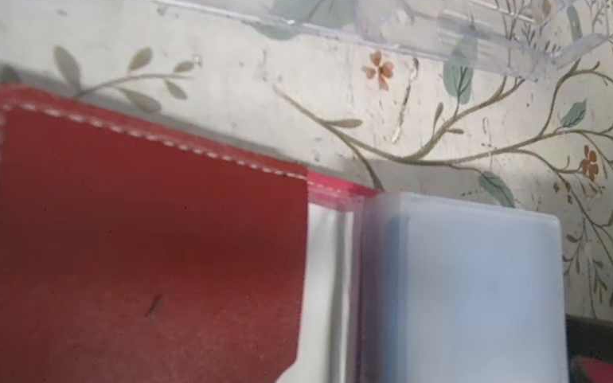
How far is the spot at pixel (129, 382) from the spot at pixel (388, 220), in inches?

They're about 2.3 inches apart.

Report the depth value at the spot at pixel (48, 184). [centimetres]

10.3 centimetres from the camera.

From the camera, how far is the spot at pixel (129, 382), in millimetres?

103 millimetres.

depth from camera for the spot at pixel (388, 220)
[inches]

Around 5.0 inches.

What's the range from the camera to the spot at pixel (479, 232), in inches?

Roughly 5.1 inches.

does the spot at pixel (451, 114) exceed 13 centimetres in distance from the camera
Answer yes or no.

yes

